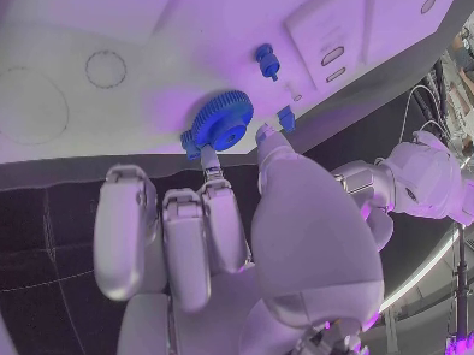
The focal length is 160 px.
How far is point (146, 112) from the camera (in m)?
0.11
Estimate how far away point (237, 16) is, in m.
0.07
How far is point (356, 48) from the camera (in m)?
0.13
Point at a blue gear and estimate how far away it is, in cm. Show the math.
Position in the image: (223, 120)
Opposite edges: (197, 147), (247, 96)
Span in pixels = sqrt((247 - 197)^2 + (147 - 96)^2) = 71 px
Real span ≈ 6.0 cm
Depth = focal length * real span / span in pixels = 160 * 6.0 / 71 = 13.5 cm
